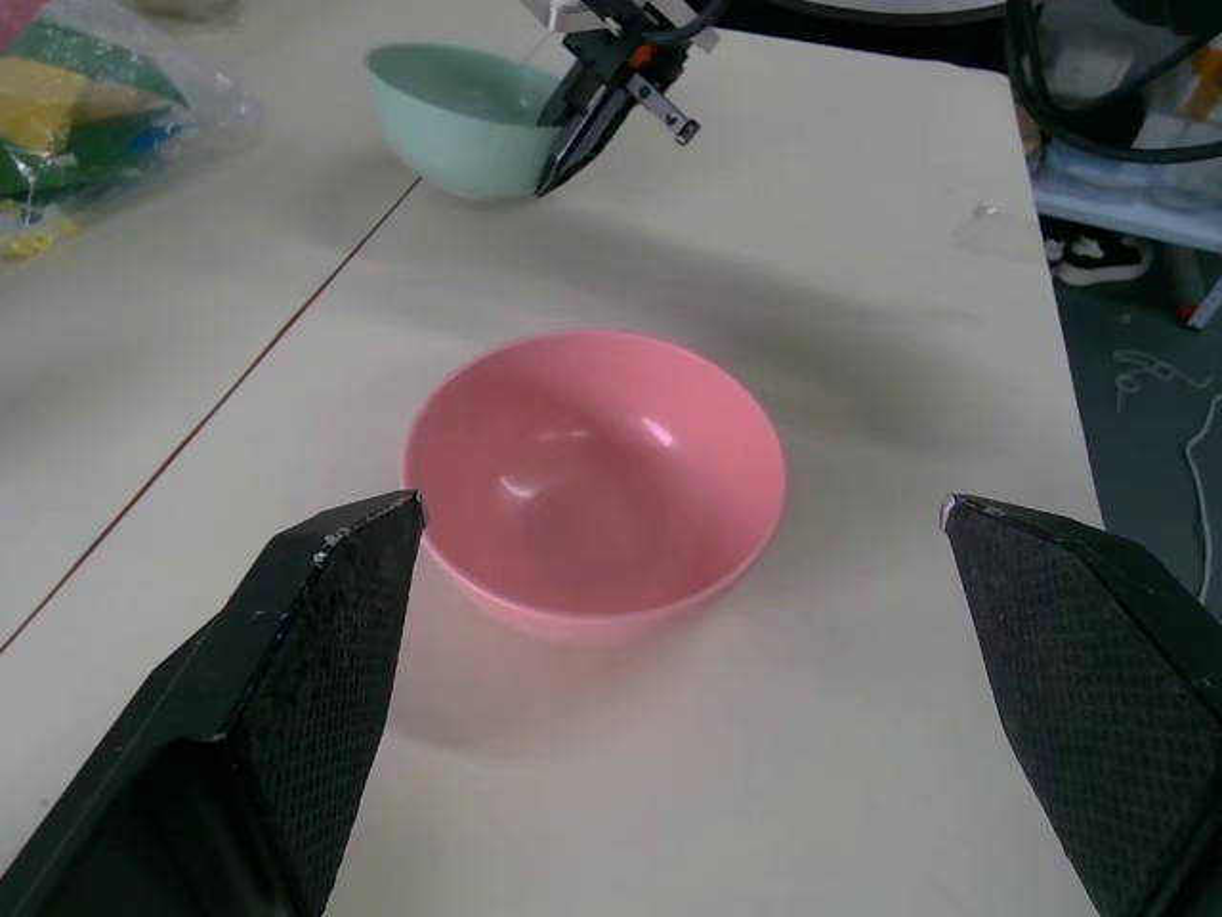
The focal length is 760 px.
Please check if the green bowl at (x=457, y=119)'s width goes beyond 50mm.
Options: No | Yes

Yes

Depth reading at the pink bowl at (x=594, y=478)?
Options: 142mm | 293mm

293mm

